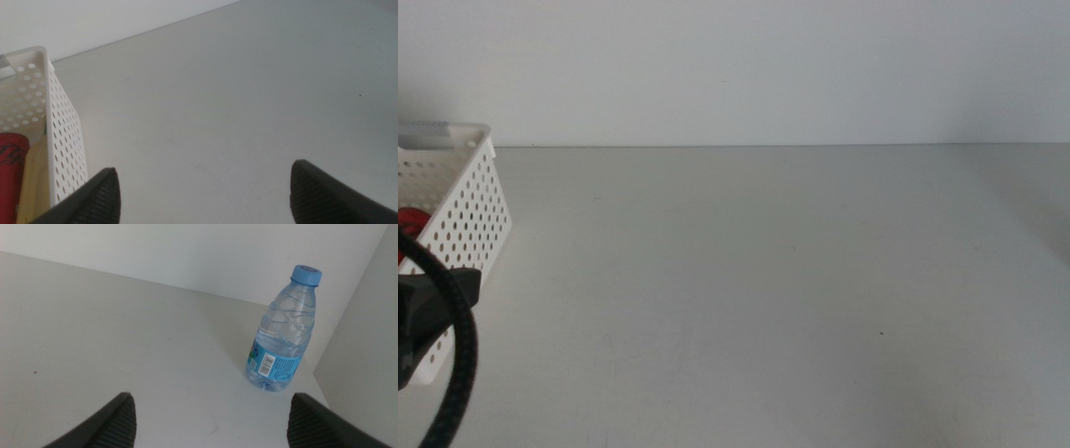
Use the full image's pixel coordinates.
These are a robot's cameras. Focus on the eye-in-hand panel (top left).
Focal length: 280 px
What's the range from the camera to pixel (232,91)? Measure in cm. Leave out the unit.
49.9
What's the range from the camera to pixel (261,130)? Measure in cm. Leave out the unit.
44.6
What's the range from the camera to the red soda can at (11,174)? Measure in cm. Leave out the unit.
36.4
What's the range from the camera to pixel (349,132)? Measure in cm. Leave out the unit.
43.1
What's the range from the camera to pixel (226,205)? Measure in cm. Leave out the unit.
38.0
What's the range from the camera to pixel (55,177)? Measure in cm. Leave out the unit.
27.2
